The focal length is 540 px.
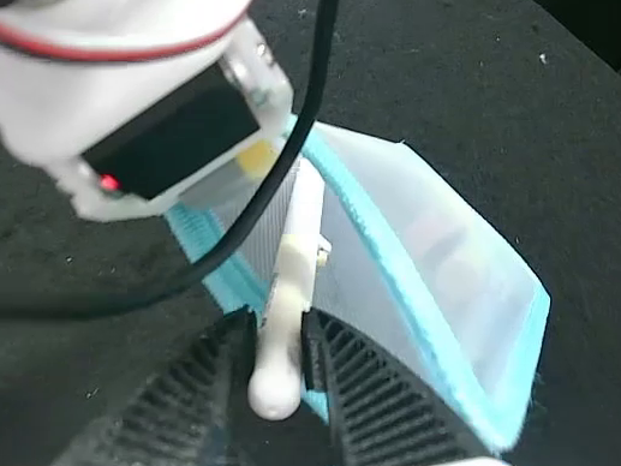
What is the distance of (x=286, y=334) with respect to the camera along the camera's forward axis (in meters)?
0.126

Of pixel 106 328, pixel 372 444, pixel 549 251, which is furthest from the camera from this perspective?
pixel 549 251

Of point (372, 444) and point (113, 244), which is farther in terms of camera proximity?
point (113, 244)

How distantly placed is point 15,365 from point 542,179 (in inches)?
12.20

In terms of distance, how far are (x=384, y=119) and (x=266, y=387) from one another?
0.257 meters

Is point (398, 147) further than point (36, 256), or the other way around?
point (398, 147)

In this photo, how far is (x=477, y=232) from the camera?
0.314 m

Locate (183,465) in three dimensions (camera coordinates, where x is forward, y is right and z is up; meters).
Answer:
(0.080, -0.019, -0.034)

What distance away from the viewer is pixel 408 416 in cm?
9.1

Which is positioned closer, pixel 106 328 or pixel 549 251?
pixel 106 328

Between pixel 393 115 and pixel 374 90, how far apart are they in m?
0.022

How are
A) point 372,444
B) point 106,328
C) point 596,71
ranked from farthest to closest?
point 596,71, point 106,328, point 372,444

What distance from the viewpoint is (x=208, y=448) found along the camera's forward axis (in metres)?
0.088

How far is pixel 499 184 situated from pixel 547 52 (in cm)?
13.6

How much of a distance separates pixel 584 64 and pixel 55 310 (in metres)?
0.391

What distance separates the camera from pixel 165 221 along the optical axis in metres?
0.287

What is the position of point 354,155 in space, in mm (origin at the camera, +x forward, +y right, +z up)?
(331, 27, 47)

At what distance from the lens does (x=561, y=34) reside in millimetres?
416

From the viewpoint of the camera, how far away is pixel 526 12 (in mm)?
421

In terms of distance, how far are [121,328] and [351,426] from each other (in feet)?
0.634

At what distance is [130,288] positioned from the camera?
10.49 inches

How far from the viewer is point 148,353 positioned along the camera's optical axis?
0.253 meters

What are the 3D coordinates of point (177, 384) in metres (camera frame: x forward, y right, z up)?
(0.096, -0.023, -0.027)
